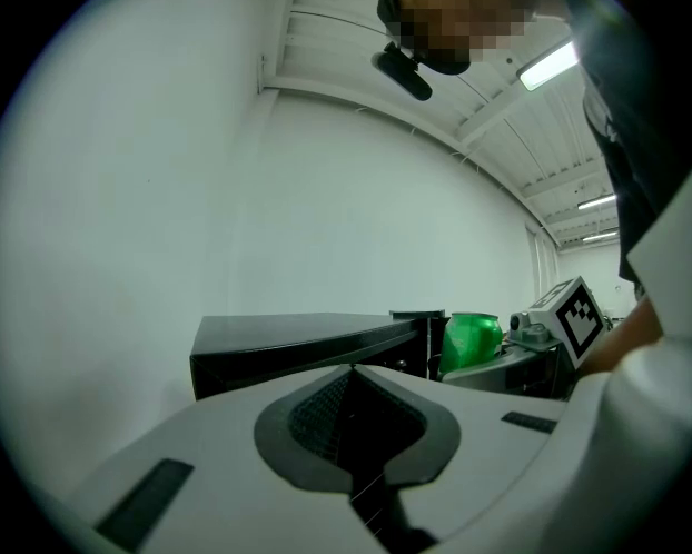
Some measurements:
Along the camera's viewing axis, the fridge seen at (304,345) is 6 inches out.
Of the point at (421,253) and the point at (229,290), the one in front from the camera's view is the point at (229,290).
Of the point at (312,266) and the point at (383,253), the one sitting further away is the point at (383,253).
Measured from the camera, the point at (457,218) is 52 inches away.
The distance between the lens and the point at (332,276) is 37 inches.
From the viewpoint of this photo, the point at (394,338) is 9 inches away.
